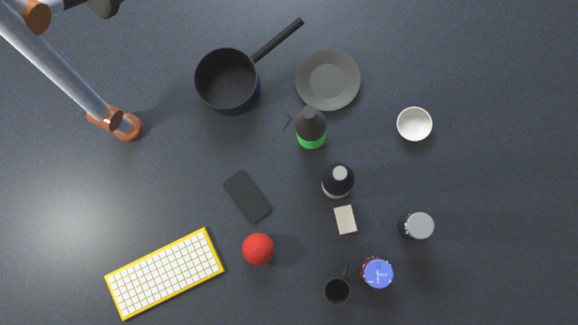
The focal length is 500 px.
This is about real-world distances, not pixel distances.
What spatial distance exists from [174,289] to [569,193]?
1.072 m

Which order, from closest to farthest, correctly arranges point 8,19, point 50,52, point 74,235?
point 8,19, point 50,52, point 74,235

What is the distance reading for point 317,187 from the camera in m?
1.349

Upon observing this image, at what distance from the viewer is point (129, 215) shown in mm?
1373

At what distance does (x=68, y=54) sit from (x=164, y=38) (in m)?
0.287

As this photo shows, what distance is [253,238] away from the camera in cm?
127.4

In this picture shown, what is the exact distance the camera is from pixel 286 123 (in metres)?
1.377

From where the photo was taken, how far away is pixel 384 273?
1201mm

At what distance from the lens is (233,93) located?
1397 millimetres

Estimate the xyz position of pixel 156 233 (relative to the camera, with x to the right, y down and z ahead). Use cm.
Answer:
(-36.3, 19.3, 136.1)

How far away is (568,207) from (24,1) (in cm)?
131.9

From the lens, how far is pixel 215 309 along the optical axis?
1.323 meters

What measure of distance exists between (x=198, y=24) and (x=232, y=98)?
24.8cm

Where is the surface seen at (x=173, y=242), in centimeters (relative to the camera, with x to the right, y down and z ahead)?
(-31.2, 21.6, 134.1)

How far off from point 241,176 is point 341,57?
1.413 ft

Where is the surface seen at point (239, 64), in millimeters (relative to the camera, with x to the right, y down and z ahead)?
(-140, -277, 1408)

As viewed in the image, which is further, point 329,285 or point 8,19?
point 329,285

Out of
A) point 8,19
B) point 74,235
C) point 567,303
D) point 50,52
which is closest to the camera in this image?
point 8,19

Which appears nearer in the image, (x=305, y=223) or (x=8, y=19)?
(x=8, y=19)

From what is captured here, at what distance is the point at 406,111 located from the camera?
1.339 m

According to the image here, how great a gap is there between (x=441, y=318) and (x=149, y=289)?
77.0cm

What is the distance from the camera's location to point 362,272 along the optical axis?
123.9 cm
